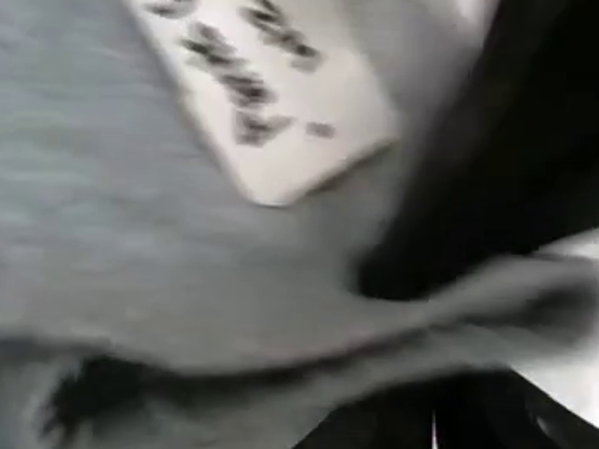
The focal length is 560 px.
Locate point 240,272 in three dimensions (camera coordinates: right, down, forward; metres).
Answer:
(-0.010, 0.009, 0.103)

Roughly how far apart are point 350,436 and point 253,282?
0.148 ft

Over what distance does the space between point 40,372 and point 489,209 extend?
77 mm

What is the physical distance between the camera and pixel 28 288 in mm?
96

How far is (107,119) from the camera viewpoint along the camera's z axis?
0.108 metres

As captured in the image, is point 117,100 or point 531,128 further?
point 117,100

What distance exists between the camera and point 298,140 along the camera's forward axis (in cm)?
11.1

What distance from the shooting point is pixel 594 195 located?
8.3cm

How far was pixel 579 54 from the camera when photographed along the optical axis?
0.071 m

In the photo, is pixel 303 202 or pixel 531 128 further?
pixel 303 202

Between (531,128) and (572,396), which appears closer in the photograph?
(531,128)

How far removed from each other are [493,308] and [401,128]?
43 mm

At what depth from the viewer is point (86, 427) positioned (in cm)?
9.4

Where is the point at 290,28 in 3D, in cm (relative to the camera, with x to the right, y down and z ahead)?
(-0.1, -4.0, 11.8)

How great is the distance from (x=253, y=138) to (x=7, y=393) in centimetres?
5.9

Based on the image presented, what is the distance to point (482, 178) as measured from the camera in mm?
86

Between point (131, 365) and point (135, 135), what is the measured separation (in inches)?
1.64

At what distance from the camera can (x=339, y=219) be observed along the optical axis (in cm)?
11.0

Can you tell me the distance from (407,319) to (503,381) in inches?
1.12

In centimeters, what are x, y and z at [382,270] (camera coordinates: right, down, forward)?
(1.6, 0.9, 10.4)

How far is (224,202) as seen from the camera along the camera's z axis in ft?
0.351
